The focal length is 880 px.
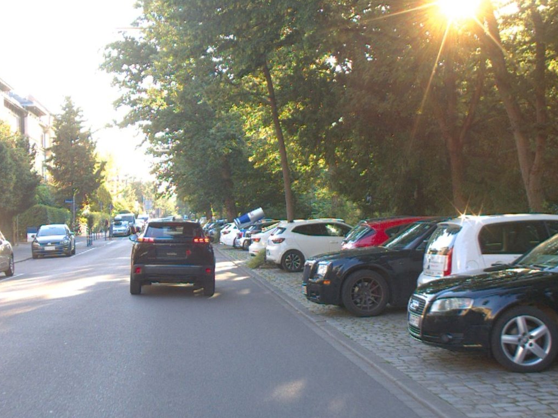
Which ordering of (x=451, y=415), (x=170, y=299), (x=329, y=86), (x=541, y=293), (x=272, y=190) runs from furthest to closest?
(x=272, y=190) > (x=329, y=86) > (x=170, y=299) > (x=541, y=293) > (x=451, y=415)

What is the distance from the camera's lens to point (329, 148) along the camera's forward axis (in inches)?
1171

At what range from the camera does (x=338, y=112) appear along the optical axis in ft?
90.1

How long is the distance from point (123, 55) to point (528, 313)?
175ft

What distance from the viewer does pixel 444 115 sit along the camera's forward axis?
2604 centimetres

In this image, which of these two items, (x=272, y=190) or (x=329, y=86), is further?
(x=272, y=190)

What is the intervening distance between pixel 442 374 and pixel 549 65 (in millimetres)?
14145

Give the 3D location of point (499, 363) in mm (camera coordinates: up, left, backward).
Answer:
(-1490, -2209, -9120)

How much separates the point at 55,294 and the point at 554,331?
10.5 metres

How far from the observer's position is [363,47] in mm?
30601

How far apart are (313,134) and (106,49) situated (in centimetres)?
3059

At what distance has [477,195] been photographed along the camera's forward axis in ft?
84.2

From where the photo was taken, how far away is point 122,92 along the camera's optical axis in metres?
61.1

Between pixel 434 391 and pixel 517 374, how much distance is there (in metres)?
1.11

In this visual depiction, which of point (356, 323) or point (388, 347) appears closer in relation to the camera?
point (388, 347)

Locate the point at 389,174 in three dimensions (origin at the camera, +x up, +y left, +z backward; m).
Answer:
(1.01, -3.40, -27.88)

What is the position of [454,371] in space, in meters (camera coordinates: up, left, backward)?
(-1.51, -1.69, -8.73)

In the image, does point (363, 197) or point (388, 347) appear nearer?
point (388, 347)

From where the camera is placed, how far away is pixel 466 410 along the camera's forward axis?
7.04m

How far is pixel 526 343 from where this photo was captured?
8.87 metres

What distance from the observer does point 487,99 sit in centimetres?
2660

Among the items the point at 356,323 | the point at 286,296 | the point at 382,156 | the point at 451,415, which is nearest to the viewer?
the point at 451,415

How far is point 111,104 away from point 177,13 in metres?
42.2
